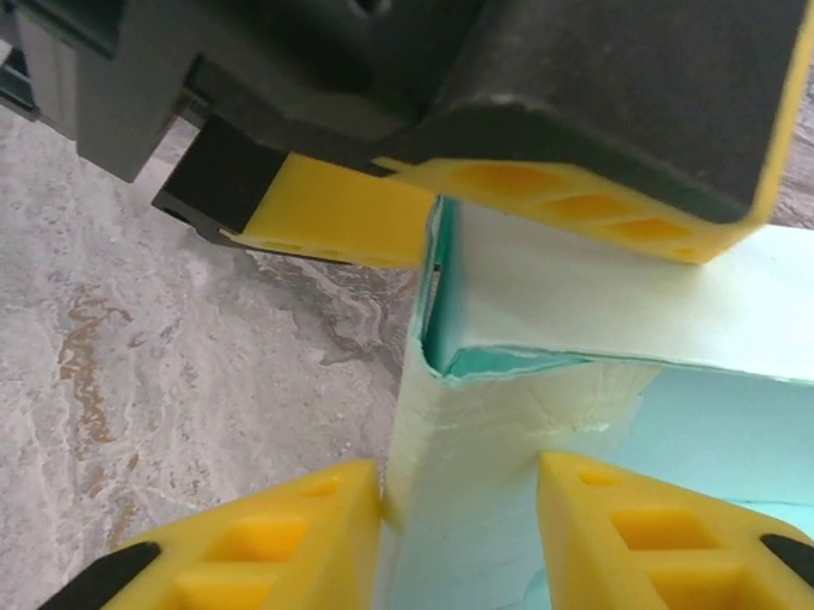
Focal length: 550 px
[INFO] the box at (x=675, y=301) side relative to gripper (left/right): right
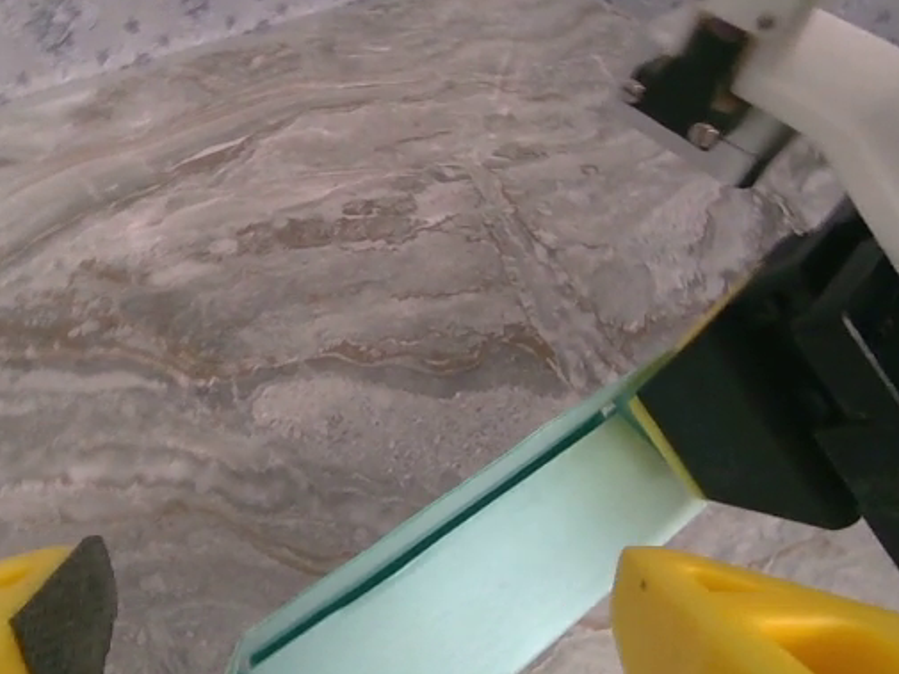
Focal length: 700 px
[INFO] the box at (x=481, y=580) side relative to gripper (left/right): right
